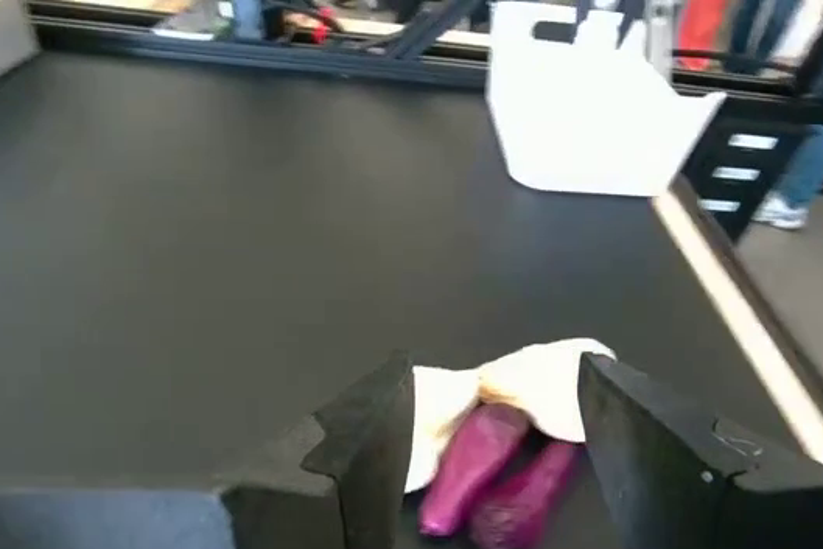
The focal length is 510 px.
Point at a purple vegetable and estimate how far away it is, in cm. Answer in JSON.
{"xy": [495, 426], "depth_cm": 19.4}
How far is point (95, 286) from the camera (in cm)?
25.7
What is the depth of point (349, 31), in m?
0.51
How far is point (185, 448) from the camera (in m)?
0.20
